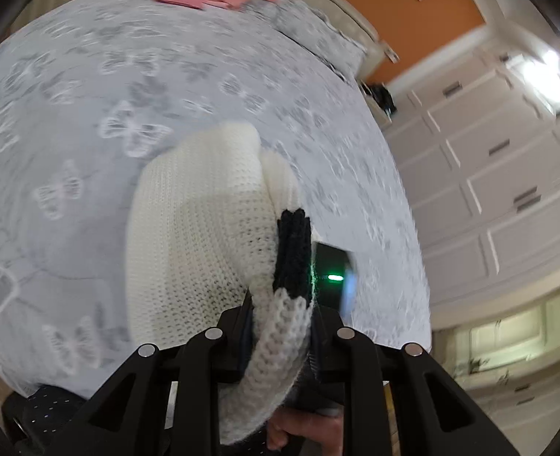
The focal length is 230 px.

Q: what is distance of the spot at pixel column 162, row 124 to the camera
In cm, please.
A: 29.9 centimeters
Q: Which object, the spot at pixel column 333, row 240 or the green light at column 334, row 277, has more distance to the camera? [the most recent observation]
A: The spot at pixel column 333, row 240
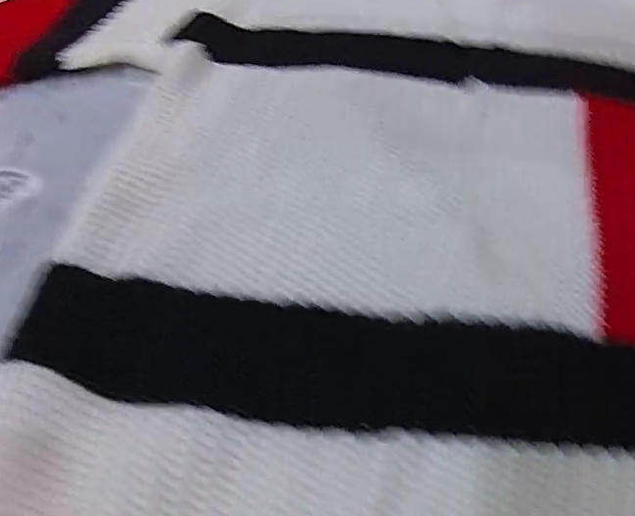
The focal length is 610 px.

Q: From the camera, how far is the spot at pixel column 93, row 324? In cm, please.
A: 19.2 centimeters
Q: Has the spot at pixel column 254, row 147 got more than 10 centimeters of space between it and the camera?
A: Yep
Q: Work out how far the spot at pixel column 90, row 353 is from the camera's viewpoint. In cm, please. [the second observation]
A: 18.5 centimeters
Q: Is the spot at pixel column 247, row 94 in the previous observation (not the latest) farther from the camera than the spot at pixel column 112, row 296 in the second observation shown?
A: Yep
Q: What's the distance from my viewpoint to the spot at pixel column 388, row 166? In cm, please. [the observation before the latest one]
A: 95.4 centimeters
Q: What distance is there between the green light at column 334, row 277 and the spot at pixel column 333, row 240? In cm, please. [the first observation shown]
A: 30.6 centimeters
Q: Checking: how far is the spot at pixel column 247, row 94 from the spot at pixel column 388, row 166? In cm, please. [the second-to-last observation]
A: 76.0 centimeters
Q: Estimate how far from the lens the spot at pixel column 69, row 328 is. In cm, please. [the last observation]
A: 19.2 centimeters
